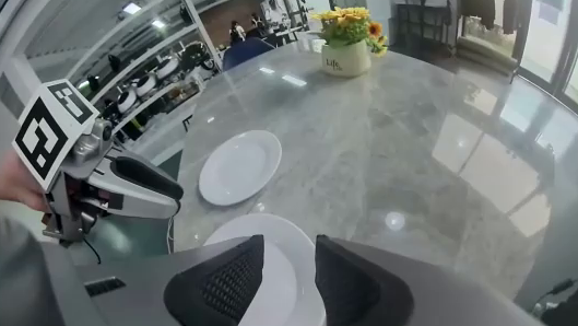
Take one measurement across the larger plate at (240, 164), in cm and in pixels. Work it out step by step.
Actual size ≈ 15.8 cm
Opposite edges: (200, 195), (279, 142)
Size in the image = sqrt((279 - 200)^2 + (195 - 142)^2) = 95 px
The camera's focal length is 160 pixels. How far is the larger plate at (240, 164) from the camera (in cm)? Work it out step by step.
Depth = focal length * actual size / size in the image = 160 * 15.8 / 95 = 26.6 cm
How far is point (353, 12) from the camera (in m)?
0.29
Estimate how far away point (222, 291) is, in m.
0.06
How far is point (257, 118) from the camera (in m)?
0.36
